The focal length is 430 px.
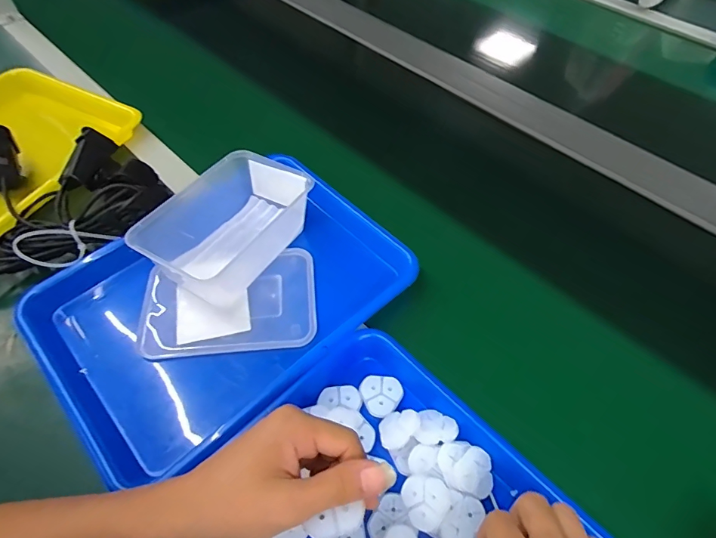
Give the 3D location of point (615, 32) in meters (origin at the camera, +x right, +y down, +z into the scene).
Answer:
(0.578, -0.529, 0.954)

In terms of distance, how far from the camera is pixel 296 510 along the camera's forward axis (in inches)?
9.55

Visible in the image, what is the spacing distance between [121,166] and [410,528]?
48.5 centimetres

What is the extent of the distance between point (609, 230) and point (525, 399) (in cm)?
29.3

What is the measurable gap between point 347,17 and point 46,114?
917mm

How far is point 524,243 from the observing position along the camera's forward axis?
0.704 meters

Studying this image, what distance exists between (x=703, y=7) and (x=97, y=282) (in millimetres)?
1340

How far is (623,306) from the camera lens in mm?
644

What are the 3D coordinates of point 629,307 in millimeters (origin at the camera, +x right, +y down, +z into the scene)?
(408, 58, 640)

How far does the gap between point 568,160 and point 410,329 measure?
0.373 metres

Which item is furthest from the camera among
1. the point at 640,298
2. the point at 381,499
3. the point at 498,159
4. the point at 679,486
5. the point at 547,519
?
the point at 498,159

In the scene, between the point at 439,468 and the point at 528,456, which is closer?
the point at 439,468

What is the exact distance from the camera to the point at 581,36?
1.045 meters

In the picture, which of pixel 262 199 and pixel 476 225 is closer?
pixel 262 199

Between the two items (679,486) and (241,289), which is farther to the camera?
(679,486)

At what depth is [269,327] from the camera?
1.373 ft

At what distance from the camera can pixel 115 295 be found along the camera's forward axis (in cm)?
44.7

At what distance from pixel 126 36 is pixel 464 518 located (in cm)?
103.7

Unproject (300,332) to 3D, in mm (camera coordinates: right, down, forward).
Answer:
(-56, 62, 415)

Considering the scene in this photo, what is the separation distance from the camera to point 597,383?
0.640 m

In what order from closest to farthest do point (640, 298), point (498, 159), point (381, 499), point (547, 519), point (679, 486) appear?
point (547, 519)
point (381, 499)
point (679, 486)
point (640, 298)
point (498, 159)

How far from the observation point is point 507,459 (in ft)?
1.119

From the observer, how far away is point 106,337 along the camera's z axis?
426mm
